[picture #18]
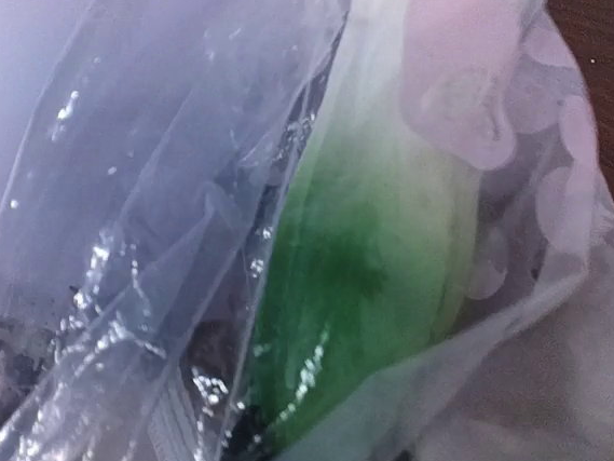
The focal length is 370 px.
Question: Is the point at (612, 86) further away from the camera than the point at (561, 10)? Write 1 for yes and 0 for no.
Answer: 0

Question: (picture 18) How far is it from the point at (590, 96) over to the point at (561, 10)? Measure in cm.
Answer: 11.8

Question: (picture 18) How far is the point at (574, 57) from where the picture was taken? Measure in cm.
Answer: 24.1

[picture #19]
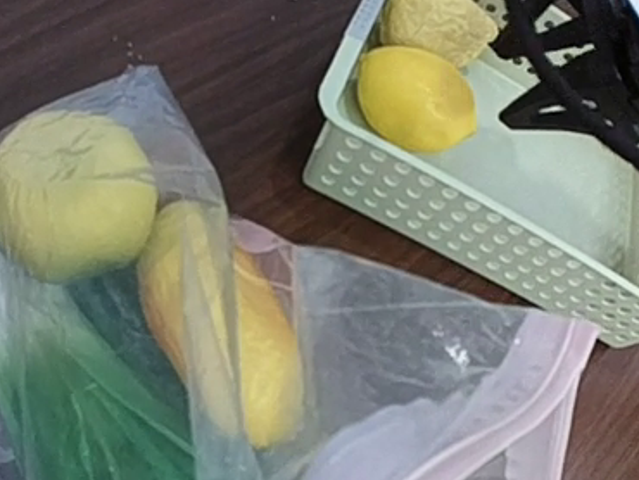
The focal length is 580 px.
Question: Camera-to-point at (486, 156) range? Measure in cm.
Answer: 42.3

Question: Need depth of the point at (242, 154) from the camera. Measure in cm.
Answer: 36.3

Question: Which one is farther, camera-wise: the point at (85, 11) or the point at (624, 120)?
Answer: point at (85, 11)

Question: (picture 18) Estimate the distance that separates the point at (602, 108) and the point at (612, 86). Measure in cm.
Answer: 2.5

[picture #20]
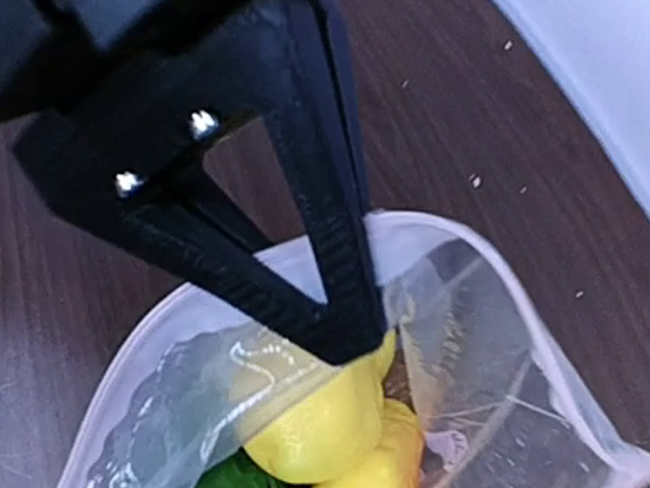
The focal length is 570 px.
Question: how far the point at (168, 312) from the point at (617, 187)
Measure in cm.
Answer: 53.1

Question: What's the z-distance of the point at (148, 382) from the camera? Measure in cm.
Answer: 14.1

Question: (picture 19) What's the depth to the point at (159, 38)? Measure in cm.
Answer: 38.0

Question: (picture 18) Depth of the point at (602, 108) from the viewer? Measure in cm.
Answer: 21.4

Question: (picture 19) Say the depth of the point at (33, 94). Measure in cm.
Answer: 33.6

